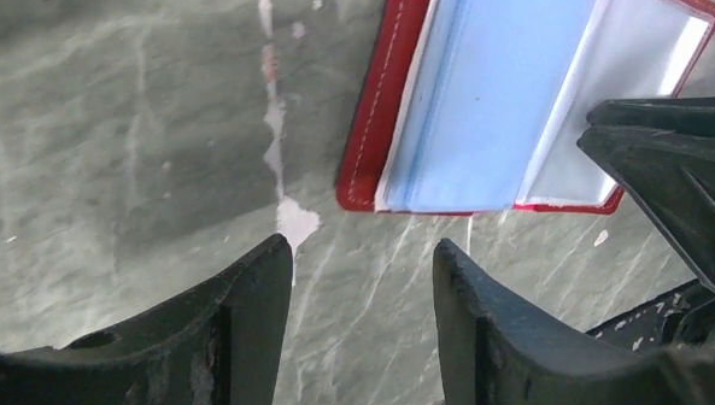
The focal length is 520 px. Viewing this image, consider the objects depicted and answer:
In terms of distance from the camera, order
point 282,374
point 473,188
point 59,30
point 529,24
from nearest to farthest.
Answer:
1. point 59,30
2. point 529,24
3. point 473,188
4. point 282,374

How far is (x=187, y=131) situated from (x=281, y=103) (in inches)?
1.08

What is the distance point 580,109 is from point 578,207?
53mm

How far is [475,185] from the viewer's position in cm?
18.7

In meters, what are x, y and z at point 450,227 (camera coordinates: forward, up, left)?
(0.211, -0.010, -0.038)

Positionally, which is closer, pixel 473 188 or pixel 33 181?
pixel 33 181

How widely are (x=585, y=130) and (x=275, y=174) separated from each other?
0.123 metres

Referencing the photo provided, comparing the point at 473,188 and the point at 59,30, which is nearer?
the point at 59,30

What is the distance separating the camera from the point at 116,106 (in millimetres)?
133

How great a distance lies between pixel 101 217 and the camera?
0.145 m

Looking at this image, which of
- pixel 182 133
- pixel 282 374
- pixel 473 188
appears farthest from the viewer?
pixel 282 374

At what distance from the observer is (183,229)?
15.8 cm

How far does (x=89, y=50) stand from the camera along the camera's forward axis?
0.407 feet

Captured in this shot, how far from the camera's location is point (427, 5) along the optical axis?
152 mm

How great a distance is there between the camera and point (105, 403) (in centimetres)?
5.3

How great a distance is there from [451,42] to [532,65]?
0.036 metres

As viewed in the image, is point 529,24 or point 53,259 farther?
point 529,24

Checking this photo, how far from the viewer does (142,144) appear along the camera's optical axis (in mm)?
140

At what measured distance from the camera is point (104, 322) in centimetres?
16.1

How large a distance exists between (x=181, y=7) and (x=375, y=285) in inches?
4.89

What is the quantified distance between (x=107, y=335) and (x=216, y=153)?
0.077 meters

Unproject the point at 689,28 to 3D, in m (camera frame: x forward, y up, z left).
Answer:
(0.218, 0.077, -0.146)

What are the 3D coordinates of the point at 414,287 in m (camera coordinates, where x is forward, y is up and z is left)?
(0.219, -0.035, -0.024)
